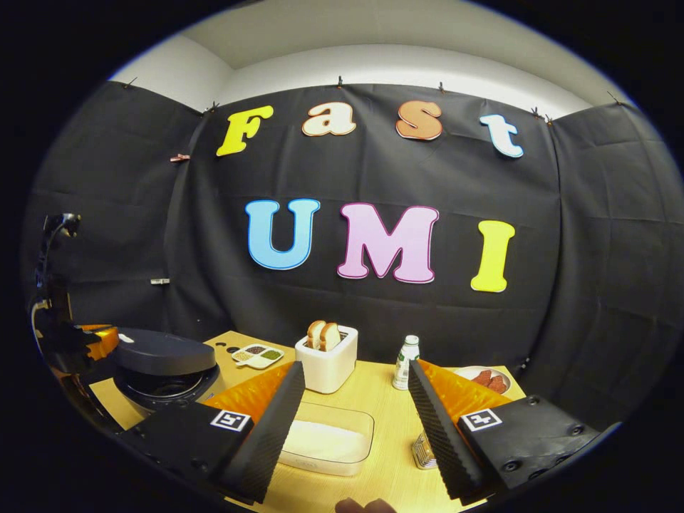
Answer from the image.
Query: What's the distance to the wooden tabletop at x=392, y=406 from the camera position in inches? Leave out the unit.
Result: 19.7
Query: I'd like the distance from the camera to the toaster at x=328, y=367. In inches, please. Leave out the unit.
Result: 21.0
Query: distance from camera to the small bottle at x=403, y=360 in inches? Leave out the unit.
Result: 22.7
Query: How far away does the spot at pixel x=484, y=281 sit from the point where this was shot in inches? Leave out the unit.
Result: 31.6
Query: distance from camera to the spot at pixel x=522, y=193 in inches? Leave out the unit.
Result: 30.0
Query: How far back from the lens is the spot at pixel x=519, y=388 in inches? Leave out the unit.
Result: 17.5
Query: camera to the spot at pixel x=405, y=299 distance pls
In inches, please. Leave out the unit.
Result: 34.1
